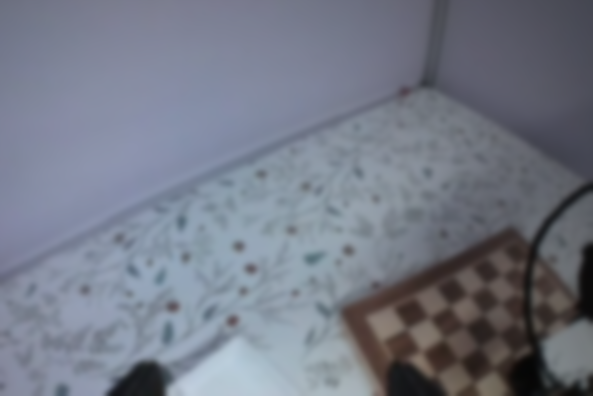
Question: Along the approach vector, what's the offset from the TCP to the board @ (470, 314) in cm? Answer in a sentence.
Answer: The remaining forward travel before the fingers are even with the board @ (470, 314) is 20.0cm.

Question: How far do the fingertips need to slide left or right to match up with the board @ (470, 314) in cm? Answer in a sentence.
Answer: The left/right displacement of the board @ (470, 314) relative to the tool tip is 21.7cm to the right.

